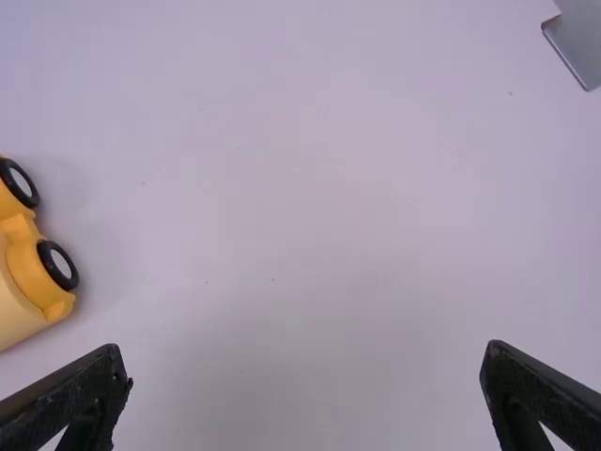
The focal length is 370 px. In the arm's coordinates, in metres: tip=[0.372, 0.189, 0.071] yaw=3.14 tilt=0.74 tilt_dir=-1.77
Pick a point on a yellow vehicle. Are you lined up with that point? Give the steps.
Yellow vehicle: pixel (38, 272)
Where the gripper would land if it went straight down: (271, 347)
Gap right in the picture ≈ -0.105 m
Gap up in the picture ≈ 0.033 m
Picture right, in the arm's axes = (cos(yaw), sin(yaw)) = (cos(3.14), sin(3.14)) = (-1.000, 0.002)
Picture up, in the arm's axes = (-sin(yaw), cos(yaw)) = (-0.002, -1.000)
Move = gap right × picture right + gap up × picture up = -0.105 × (-1.000, 0.002) + 0.033 × (-0.002, -1.000) = (0.105, -0.033) m
New position = tip + move = (0.372, 0.189) + (0.105, -0.033) = (0.477, 0.156) m
Length of the move = √(0.105² + (-0.033)²) = 0.110 m
Lined up (within 0.02 m)? 0.110 ≥ 0.02, so no
